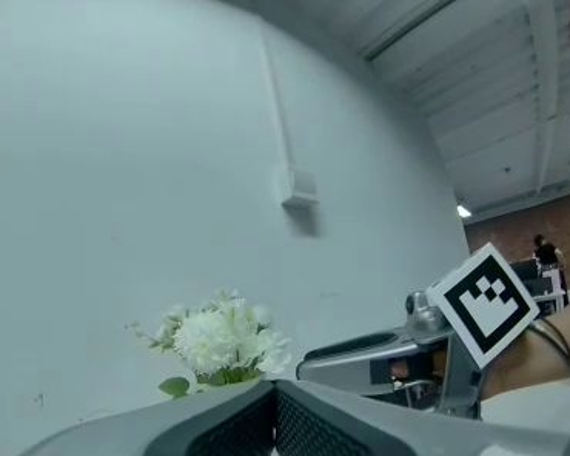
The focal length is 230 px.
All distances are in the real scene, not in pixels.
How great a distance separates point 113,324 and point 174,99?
470mm

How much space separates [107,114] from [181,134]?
153 millimetres

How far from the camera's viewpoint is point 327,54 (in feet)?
3.257

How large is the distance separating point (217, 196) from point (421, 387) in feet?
1.426

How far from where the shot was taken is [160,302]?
0.327 metres

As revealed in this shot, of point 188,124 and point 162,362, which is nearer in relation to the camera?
point 162,362

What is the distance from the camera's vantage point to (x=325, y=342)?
0.474 metres

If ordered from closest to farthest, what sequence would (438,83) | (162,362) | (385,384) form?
(385,384)
(162,362)
(438,83)

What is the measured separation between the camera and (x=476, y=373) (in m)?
0.109

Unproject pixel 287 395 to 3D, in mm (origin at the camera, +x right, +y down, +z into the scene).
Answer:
(1, 70, 82)

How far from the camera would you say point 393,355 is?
0.141m

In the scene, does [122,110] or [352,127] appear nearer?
[122,110]

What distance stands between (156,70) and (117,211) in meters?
0.377

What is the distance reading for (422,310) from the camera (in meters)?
0.165

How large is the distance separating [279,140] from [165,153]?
29.1cm

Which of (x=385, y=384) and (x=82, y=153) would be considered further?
(x=82, y=153)

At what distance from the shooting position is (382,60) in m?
1.290

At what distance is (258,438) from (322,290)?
1.505 ft

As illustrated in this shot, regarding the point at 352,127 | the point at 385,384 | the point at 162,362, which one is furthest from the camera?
the point at 352,127

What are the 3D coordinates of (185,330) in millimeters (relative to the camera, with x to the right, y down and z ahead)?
(-97, 97, 200)

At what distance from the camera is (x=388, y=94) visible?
1249 millimetres

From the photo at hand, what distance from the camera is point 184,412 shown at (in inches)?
2.44

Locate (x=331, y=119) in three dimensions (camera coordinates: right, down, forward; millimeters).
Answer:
(161, -383, 789)
